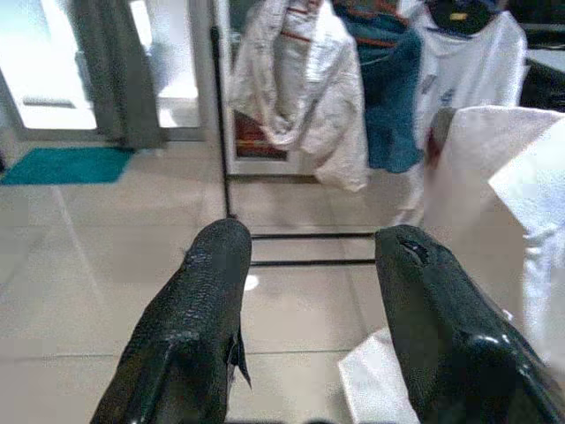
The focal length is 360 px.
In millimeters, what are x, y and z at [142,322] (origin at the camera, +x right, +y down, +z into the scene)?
(-24, 19, 61)

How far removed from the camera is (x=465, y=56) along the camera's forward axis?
2.682ft

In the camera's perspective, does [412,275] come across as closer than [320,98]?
Yes

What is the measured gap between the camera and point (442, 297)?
64 millimetres

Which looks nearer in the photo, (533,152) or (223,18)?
(533,152)

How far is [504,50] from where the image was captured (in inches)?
30.31

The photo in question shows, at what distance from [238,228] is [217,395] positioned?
47 mm

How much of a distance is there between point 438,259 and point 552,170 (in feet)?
0.713

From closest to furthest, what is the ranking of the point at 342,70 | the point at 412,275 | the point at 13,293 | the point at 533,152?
the point at 412,275 < the point at 533,152 < the point at 342,70 < the point at 13,293

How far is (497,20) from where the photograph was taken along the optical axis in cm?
75.9

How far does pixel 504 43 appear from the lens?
2.518ft

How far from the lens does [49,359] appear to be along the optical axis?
2.834 feet

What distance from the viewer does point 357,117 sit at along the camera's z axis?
2.613 ft

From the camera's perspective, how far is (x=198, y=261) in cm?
7.3

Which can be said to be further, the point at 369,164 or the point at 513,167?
the point at 369,164

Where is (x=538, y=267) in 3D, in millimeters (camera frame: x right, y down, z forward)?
(178, 39, 250)

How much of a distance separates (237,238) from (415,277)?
43mm

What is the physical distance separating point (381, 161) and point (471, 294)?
2.668 ft

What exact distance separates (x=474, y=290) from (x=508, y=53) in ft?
2.967

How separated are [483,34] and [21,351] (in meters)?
1.303

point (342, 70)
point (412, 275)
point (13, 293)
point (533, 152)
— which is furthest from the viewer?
point (13, 293)

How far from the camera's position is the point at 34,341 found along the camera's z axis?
0.896m

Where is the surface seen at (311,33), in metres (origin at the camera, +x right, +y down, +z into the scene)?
(0.057, -0.377, 0.757)
